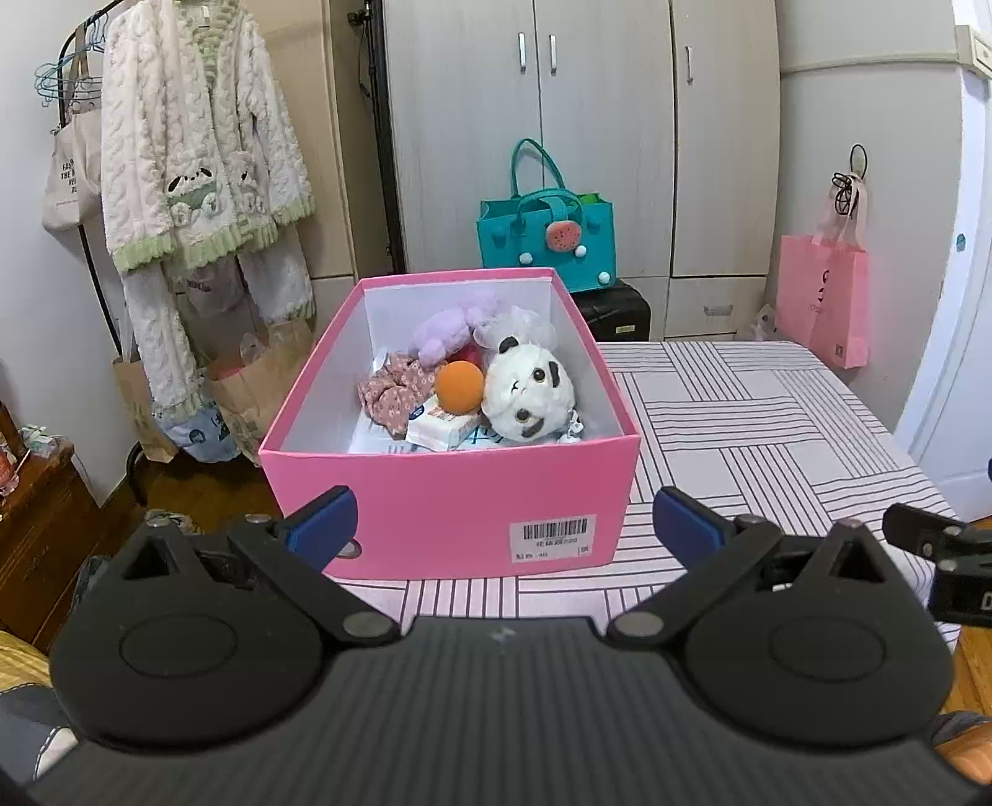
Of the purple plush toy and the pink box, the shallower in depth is the pink box.
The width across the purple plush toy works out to 0.040m.
